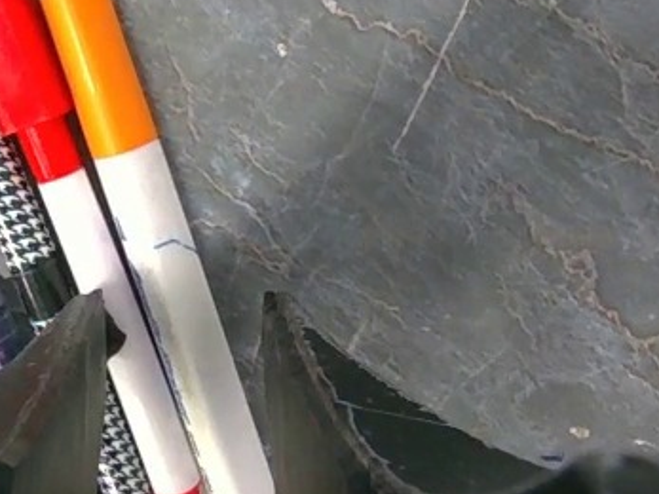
How far is the surface at (x=591, y=261) to the surface at (x=378, y=325)?
A: 41 millimetres B: 74 millimetres

A

What distance is the surface at (x=183, y=181) from the camera at?
A: 152 millimetres B: 85 millimetres C: 485 millimetres D: 272 millimetres

A

Please determine how far apart the surface at (x=618, y=215) and the surface at (x=597, y=59) are.
A: 6 millimetres B: 13 millimetres C: 29 millimetres

C

How far do you reckon the surface at (x=644, y=409) is from the surface at (x=183, y=181)?
A: 100 millimetres B: 150 millimetres C: 227 millimetres

A

Compute the depth of the surface at (x=268, y=31) in camera coordinates.
A: 146 millimetres B: 308 millimetres

A

So how far away from us is the surface at (x=591, y=261) in this picture?
A: 162 millimetres B: 346 millimetres C: 739 millimetres

A

